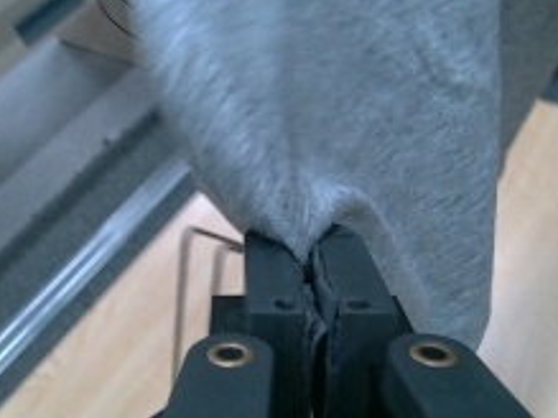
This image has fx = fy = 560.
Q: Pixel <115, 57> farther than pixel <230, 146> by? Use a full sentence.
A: Subtracting the depth of pixel <230, 146> from that of pixel <115, 57> gives 1.758 m.
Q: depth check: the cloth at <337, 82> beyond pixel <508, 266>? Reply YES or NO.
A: NO
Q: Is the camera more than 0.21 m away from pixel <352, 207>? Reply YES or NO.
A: NO
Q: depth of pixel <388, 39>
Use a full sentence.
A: From where the picture was taken, pixel <388, 39> is about 0.112 m away.
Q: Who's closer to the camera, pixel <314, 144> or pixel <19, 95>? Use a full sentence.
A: Of pixel <314, 144> and pixel <19, 95>, the lower depth value goes to pixel <314, 144>.
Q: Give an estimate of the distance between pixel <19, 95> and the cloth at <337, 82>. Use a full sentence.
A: distance from pixel <19, 95> to the cloth at <337, 82> is roughly 1.947 m
